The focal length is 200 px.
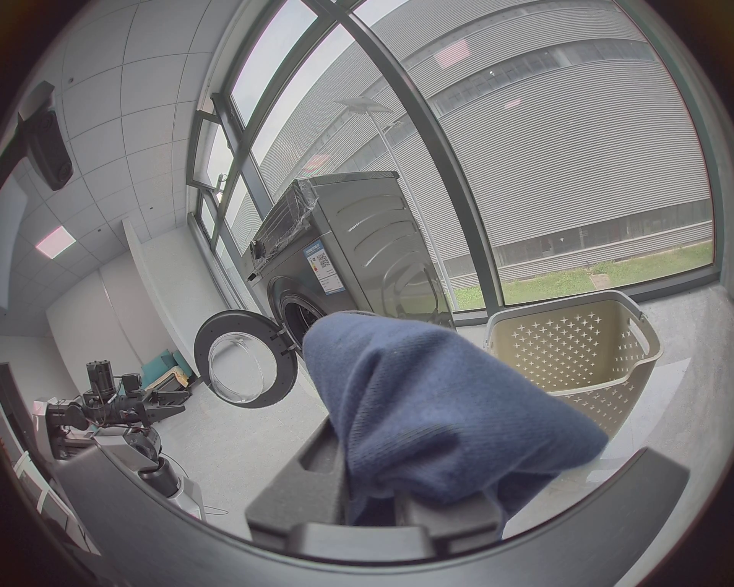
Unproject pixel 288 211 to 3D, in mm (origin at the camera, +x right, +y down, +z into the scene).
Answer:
(-157, -163, 363)

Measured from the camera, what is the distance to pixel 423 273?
58.5cm

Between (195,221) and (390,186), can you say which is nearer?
(390,186)

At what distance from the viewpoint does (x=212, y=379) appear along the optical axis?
644 millimetres

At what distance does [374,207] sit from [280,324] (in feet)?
1.91

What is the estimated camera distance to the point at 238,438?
0.93 meters

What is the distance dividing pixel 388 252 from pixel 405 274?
0.08 metres

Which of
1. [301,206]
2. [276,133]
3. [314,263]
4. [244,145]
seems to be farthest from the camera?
[244,145]

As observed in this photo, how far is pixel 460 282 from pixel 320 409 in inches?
40.33

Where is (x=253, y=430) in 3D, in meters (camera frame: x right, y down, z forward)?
(-0.704, 0.851, 0.959)

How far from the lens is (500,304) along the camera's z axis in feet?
2.78

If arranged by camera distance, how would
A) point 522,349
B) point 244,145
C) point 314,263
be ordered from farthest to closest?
point 244,145, point 522,349, point 314,263

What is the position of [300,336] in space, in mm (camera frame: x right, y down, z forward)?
(-262, 170, 745)

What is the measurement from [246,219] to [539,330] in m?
2.72

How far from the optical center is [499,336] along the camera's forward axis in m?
0.48

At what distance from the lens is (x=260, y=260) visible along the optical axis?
540 mm

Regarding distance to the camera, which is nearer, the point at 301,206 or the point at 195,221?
the point at 301,206

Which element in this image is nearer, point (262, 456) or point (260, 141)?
point (262, 456)

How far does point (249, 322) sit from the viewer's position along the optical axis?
2.259 ft

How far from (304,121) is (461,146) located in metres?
1.06

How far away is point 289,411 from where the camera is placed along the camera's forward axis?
40.55 inches

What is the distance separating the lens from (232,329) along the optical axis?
0.67 m

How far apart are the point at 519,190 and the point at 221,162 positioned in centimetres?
294.9
